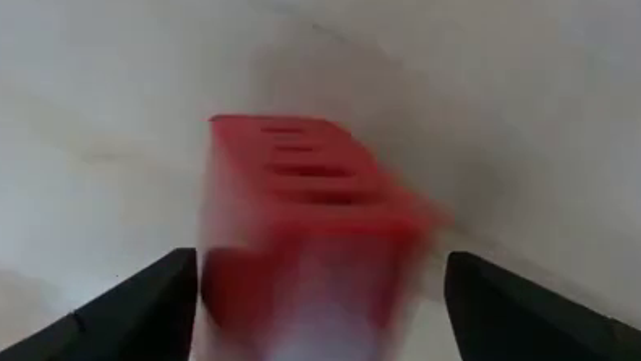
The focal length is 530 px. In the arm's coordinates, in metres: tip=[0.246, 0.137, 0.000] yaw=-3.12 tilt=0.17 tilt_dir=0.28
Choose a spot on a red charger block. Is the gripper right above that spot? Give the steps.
Red charger block: pixel (318, 229)
Spot straight below the gripper: (323, 272)
Offset right in the image ≈ 0.001 m
Offset up in the image ≈ 0.025 m
Image right, in the arm's axes = (cos(yaw), sin(yaw)) = (cos(-3.12), sin(-3.12)) = (-1.000, -0.022)
Image up, in the arm's axes = (-sin(yaw), cos(yaw)) = (0.022, -1.000)
Move = offset right × image right + offset up × image up = 0.001 × (-1.000, -0.022) + 0.025 × (0.022, -1.000) = (0.000, -0.025) m
Target = tip + move = (0.246, 0.137) + (0.000, -0.025) = (0.246, 0.112) m
Length of the move = √(0.000² + (-0.025)²) = 0.025 m
Lined up (within 0.02 m)? 0.025 ≥ 0.02, so no
